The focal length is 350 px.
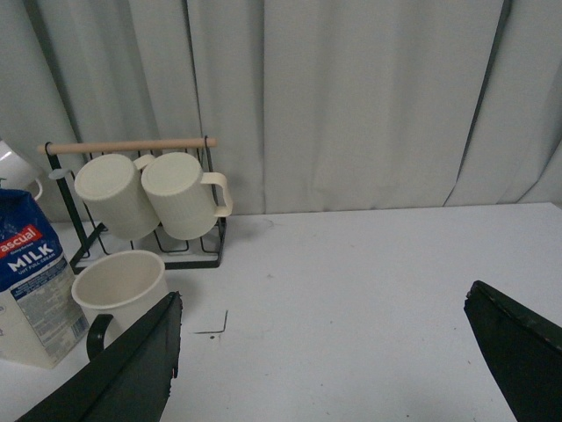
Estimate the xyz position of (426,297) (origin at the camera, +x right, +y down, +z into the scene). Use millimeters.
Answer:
(193, 110, 464)

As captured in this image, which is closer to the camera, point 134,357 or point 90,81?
point 134,357

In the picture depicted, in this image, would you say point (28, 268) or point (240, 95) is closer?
point (28, 268)

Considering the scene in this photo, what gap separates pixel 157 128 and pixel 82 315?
0.284 m

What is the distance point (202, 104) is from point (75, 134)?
0.215m

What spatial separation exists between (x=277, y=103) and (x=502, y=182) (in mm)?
446

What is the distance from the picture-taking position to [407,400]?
0.342 meters

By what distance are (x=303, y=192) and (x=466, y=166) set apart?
29.2cm

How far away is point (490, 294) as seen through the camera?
89mm

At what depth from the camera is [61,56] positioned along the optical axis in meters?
0.477

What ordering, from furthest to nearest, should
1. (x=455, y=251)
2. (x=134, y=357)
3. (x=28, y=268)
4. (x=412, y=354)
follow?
(x=455, y=251) → (x=412, y=354) → (x=28, y=268) → (x=134, y=357)

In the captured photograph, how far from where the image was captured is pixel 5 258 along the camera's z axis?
0.315 m

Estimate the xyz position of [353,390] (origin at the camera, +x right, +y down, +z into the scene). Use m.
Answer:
(0.073, 0.177, 0.351)

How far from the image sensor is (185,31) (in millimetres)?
444

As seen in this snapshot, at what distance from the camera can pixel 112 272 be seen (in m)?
0.409

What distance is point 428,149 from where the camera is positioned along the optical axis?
0.589m

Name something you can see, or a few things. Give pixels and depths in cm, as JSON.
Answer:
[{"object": "cup", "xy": [121, 283], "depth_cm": 42.2}, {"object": "milk", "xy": [32, 281], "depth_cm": 33.8}]

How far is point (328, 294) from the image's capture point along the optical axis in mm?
472
